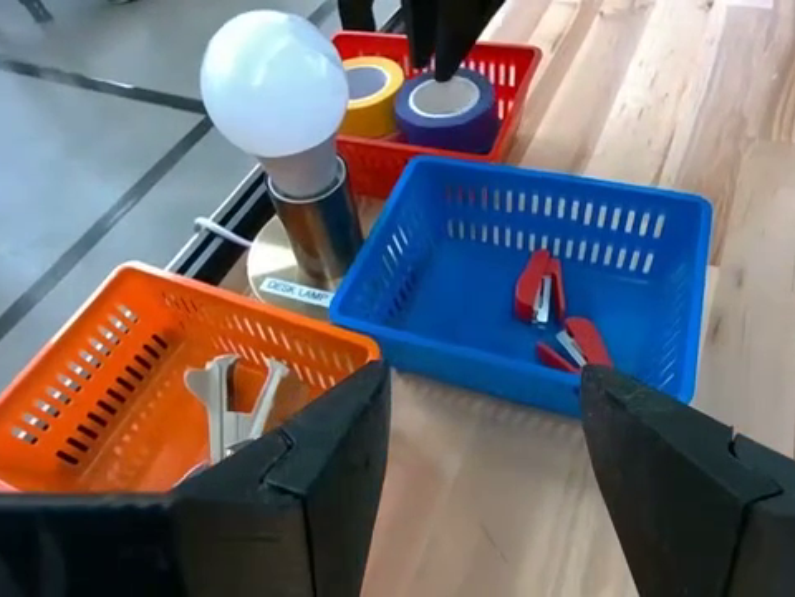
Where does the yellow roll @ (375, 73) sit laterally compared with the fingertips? left: 0.054 m
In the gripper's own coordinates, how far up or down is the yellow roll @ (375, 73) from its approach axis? up: 0.077 m
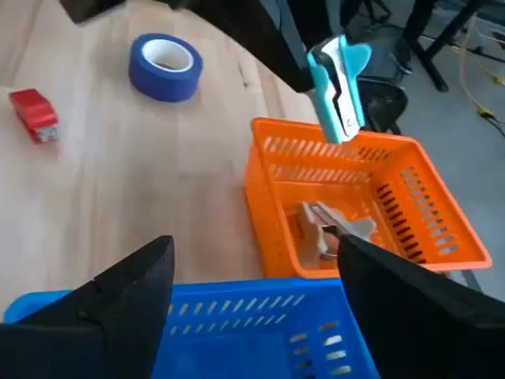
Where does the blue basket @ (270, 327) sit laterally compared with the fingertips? right: 0.014 m
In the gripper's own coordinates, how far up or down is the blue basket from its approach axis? down: 0.091 m
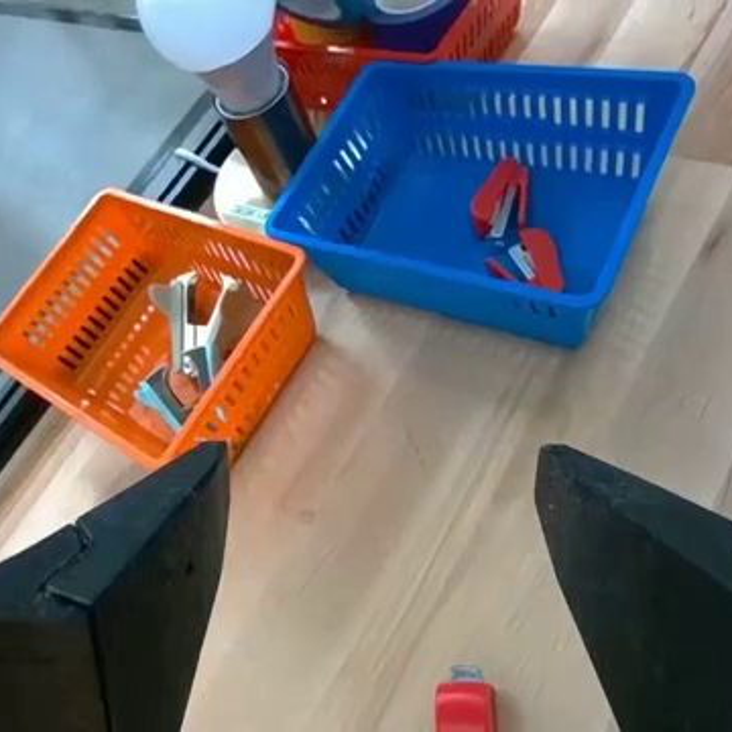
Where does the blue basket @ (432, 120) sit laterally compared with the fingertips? right: 0.043 m
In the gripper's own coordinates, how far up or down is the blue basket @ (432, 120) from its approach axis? up: 0.062 m
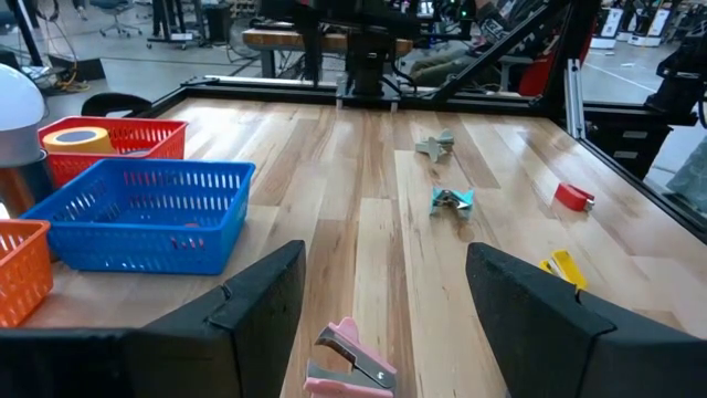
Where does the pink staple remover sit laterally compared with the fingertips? left: 0.002 m
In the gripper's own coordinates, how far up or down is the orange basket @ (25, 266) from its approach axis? down: 0.070 m
